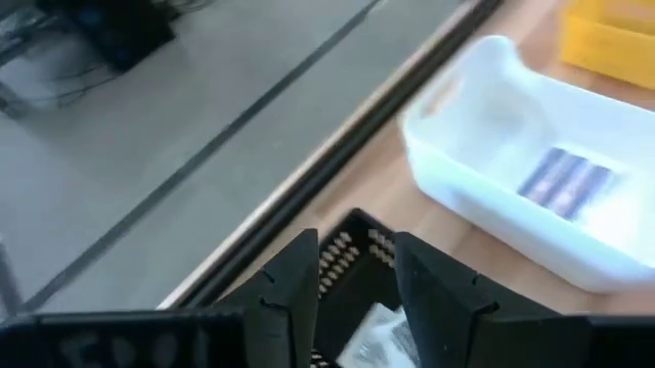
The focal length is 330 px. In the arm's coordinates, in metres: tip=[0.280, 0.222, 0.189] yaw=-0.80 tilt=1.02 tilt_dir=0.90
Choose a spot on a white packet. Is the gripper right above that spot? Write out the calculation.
White packet: at (378, 332)
Spot straight below the gripper: (392, 351)
Gap right in the image ≈ -0.009 m
Gap up in the image ≈ 0.013 m
Image right, in the arm's axes = (cos(yaw), sin(yaw)) = (cos(-0.80), sin(-0.80)) = (0.697, -0.717)
Image up, in the arm's axes = (-sin(yaw), cos(yaw)) = (0.717, 0.697)
Move = gap right × image right + gap up × image up = -0.009 × (0.697, -0.717) + 0.013 × (0.717, 0.697) = (0.003, 0.016) m
New position = tip + move = (0.280, 0.222) + (0.003, 0.016) = (0.283, 0.238) m
Length of the move = √(0.003² + 0.016²) = 0.016 m
Lined up (within 0.02 m)? 0.016 < 0.02, so yes
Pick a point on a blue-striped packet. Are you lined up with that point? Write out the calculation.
Blue-striped packet: at (568, 184)
Spot straight below the gripper: (392, 351)
Gap right in the image ≈ 0.164 m
Gap up in the image ≈ 0.121 m
Image right, in the arm's axes = (cos(yaw), sin(yaw)) = (cos(-0.80), sin(-0.80)) = (0.697, -0.717)
Image up, in the arm's axes = (-sin(yaw), cos(yaw)) = (0.717, 0.697)
Move = gap right × image right + gap up × image up = 0.164 × (0.697, -0.717) + 0.121 × (0.717, 0.697) = (0.201, -0.033) m
New position = tip + move = (0.280, 0.222) + (0.201, -0.033) = (0.481, 0.189) m
Length of the move = √(0.201² + (-0.033)²) = 0.204 m
Lined up (within 0.02 m)? 0.204 ≥ 0.02, so no
